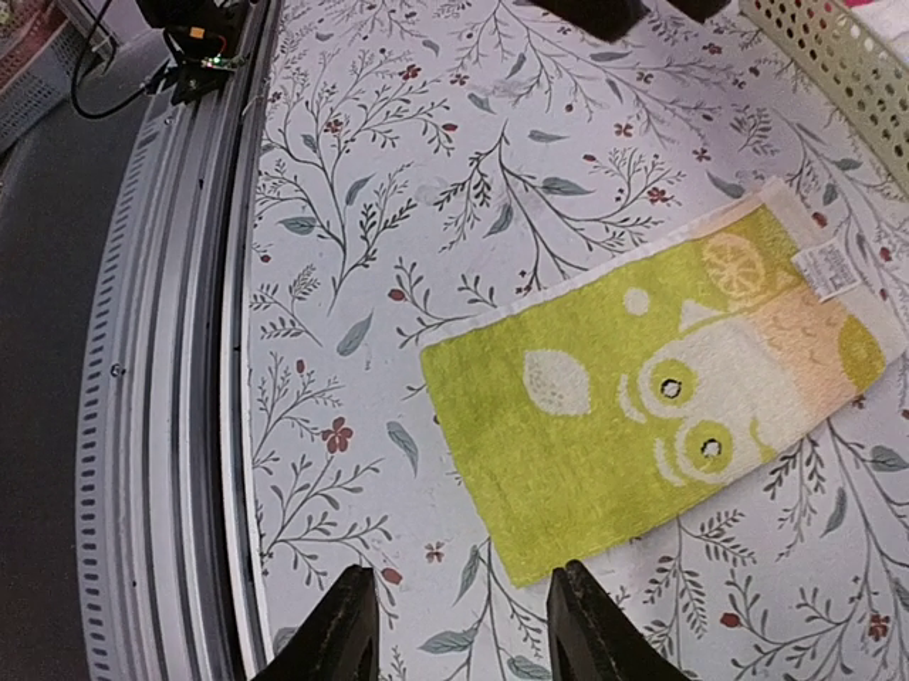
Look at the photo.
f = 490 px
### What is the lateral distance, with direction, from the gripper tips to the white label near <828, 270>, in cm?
20.0 cm to the right

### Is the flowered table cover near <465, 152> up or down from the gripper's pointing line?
up

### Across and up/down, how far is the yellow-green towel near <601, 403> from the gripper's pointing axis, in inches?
2.6 in to the right, 1.3 in down

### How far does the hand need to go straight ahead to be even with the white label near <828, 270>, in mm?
around 140 mm

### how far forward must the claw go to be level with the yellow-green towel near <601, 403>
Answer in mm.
around 122 mm

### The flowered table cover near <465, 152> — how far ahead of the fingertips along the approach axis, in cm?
around 26.7 cm

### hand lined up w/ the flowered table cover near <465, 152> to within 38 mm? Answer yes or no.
no

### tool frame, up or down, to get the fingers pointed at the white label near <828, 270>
up

